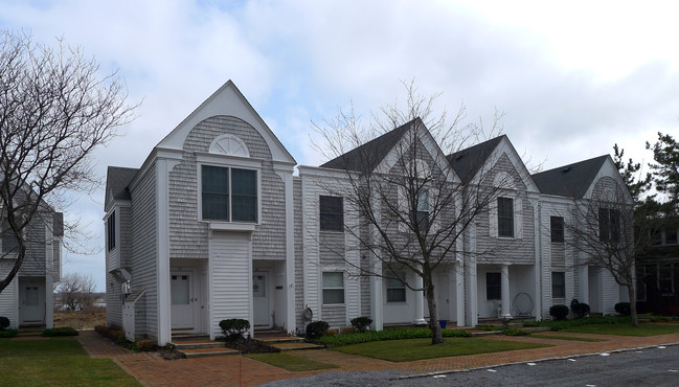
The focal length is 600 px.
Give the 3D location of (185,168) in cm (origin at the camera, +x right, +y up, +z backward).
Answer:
(-505, 81, -1984)

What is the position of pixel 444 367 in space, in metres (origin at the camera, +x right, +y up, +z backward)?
(2.50, -4.16, -14.44)

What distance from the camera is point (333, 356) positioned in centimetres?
1761

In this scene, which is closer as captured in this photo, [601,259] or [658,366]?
[658,366]

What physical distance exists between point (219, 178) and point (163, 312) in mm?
4704

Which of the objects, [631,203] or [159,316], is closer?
[159,316]

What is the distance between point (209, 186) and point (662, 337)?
54.3 ft

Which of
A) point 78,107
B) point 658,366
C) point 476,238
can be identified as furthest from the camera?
point 476,238

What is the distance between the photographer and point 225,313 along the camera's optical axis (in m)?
20.0

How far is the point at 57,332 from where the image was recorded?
25781 mm

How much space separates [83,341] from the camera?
23.3 meters

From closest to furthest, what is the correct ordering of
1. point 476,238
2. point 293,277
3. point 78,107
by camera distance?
point 78,107
point 293,277
point 476,238

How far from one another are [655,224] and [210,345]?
68.2 ft

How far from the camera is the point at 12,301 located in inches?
1038

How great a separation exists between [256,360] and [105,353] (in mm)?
5497

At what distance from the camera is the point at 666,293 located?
105ft

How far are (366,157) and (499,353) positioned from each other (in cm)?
729

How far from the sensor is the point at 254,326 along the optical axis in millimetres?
21938

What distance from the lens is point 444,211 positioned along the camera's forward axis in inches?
925

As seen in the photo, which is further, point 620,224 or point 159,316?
point 620,224

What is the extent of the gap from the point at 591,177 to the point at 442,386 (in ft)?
70.9

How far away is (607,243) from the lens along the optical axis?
2658 centimetres

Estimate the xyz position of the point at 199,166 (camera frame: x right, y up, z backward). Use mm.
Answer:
(-4653, 885, -20047)
